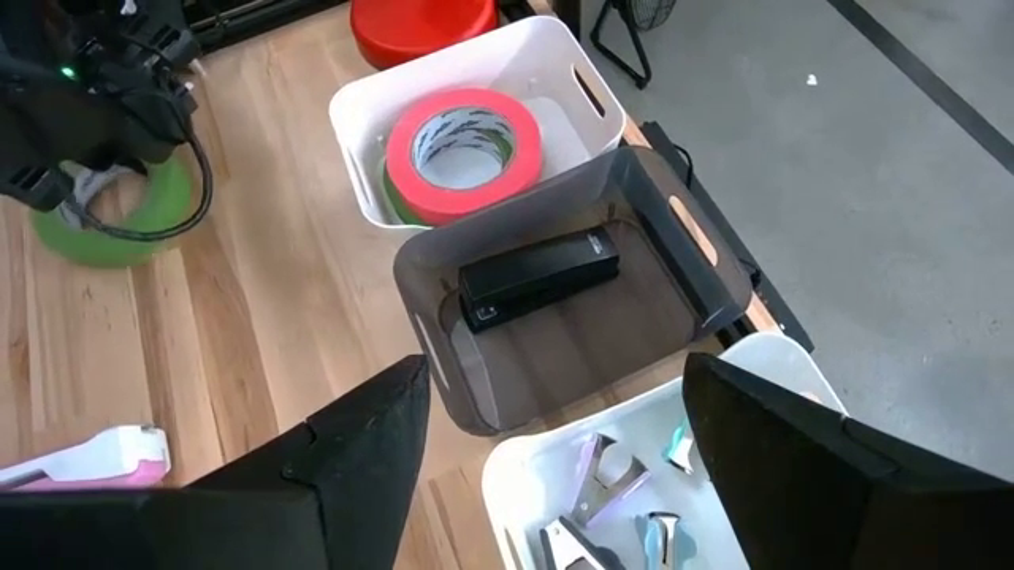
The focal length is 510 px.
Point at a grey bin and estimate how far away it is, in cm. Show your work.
Position in the image: (518, 369)
Edge pixels: (531, 191), (614, 382)
Size in the image = sqrt((614 - 531)**2 + (382 - 191)**2) = 208 px
Physical size ~ 14.9 cm
Distance from the camera = focal length * physical size / size in the image = 510 * 14.9 / 208 = 36.5 cm
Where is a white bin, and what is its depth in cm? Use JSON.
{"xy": [523, 60], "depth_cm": 43.3}
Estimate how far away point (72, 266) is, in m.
0.445
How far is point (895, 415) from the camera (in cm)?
115.8
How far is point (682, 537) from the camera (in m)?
0.300
